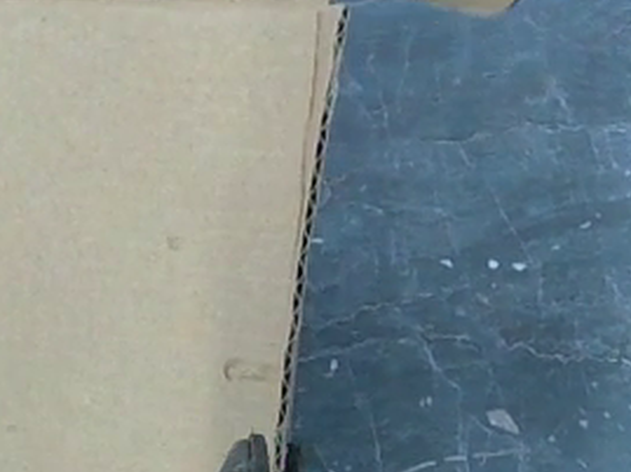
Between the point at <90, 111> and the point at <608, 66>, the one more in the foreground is the point at <90, 111>.
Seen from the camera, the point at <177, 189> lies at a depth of 18 centimeters.
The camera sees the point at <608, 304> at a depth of 26 centimeters.
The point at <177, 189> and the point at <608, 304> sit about 14 centimeters from each other.
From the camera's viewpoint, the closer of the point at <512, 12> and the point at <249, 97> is the point at <249, 97>.
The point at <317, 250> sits 29 centimeters from the camera.
